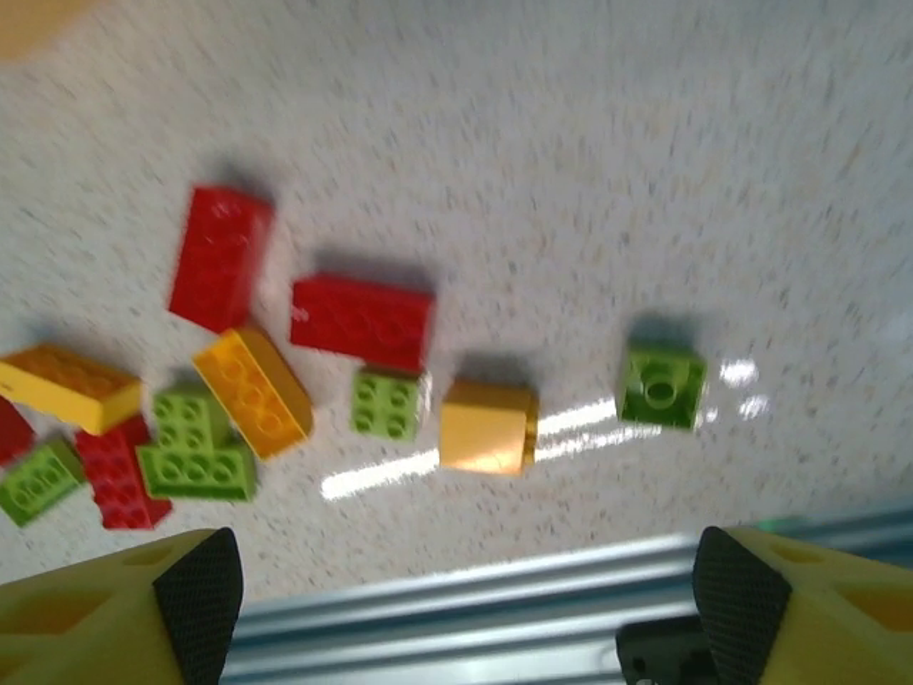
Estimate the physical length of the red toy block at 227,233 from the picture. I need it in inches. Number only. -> 3
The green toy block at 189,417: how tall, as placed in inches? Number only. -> 1
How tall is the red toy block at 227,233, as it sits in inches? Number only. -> 1
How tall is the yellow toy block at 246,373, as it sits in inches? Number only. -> 1
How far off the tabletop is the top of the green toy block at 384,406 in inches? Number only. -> 1
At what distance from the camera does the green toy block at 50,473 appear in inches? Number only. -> 13
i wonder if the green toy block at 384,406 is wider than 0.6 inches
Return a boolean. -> true
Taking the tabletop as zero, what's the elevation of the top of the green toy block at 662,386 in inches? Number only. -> 1
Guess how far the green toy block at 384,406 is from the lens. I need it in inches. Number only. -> 10
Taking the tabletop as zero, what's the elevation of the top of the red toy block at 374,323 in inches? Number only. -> 1
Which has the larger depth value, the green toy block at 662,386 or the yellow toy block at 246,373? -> yellow toy block
